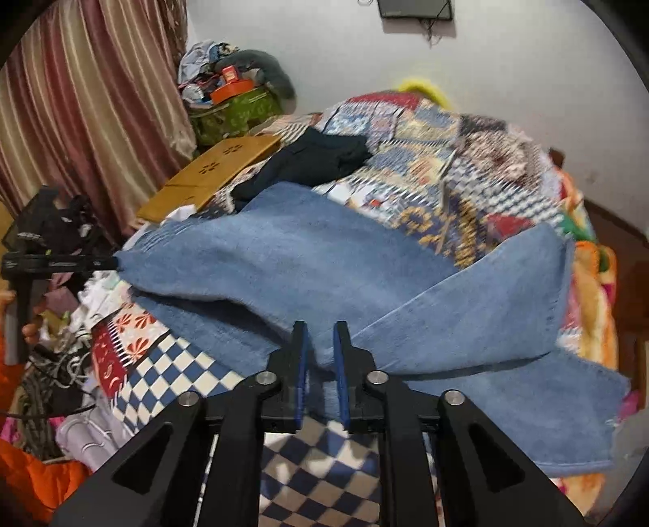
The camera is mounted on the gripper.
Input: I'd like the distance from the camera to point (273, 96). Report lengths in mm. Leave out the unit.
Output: 1459
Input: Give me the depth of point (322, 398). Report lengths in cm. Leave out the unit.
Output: 12.0
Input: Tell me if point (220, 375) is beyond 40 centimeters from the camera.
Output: Nope
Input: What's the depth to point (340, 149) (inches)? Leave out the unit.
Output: 19.3
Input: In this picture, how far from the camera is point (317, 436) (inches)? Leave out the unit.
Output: 4.6
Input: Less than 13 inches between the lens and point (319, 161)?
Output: Nope
